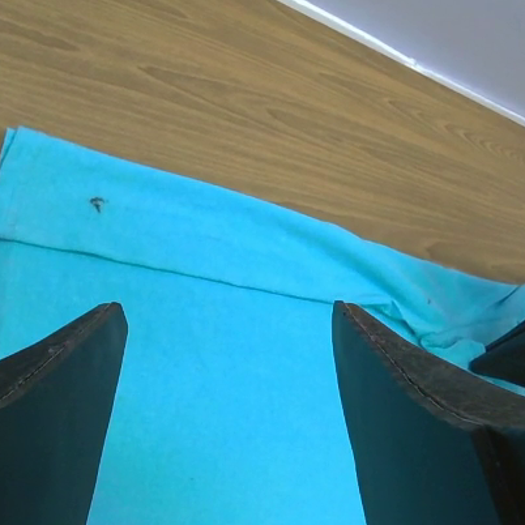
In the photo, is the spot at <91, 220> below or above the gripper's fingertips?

The spot at <91, 220> appears above the gripper's fingertips in the photo.

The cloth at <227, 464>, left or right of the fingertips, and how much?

Around 0.8 centimeters to the left.

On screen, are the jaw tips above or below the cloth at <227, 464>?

In the camera image, the jaw tips are above the cloth at <227, 464>.

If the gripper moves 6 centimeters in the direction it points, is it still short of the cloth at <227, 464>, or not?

No

